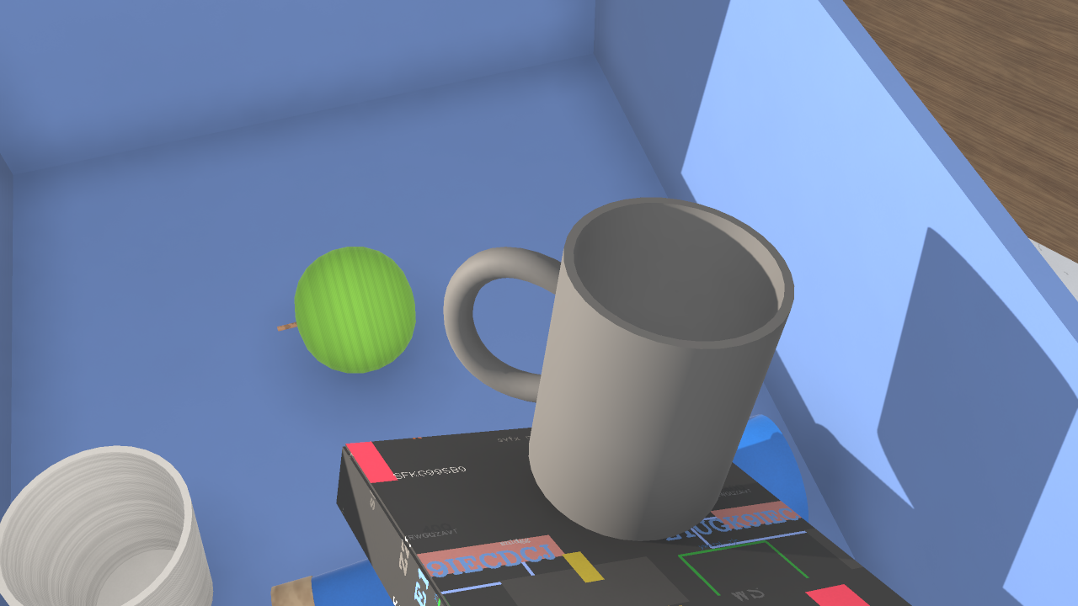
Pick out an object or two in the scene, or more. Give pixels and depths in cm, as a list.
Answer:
- mug (624, 385): 29.5 cm

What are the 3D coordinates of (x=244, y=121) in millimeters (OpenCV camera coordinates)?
(-190, -117, 664)

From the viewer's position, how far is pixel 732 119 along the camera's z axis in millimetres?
500

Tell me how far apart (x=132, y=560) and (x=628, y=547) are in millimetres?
269

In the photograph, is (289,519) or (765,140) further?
(289,519)

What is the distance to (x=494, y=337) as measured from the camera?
564mm

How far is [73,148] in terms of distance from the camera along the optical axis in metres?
0.641

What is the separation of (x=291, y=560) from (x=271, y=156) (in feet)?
0.899

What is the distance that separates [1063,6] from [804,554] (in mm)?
1964

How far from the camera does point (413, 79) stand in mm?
678

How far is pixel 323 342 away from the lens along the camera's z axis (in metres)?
0.509

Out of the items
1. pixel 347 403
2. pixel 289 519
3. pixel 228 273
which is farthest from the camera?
pixel 228 273

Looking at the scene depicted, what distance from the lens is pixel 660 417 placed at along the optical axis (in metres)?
0.299

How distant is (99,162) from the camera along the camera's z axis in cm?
64.9

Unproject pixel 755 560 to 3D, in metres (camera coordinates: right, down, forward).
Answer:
(0.071, 0.085, 0.340)

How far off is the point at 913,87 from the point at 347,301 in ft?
5.169

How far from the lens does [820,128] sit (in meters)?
0.414

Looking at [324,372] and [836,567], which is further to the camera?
[324,372]
